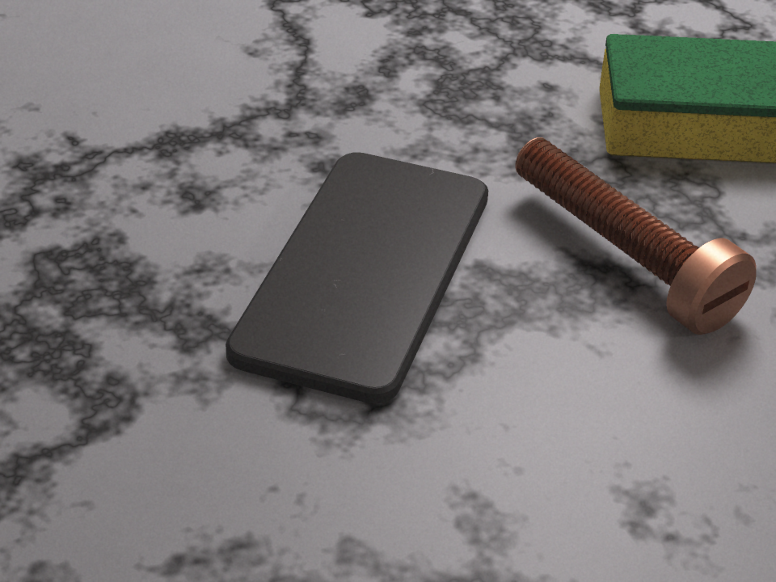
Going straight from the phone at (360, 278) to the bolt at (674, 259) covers 12.7 centimeters.
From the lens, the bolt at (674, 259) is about 62.2 centimeters away.
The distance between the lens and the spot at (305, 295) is 62.5 centimeters.
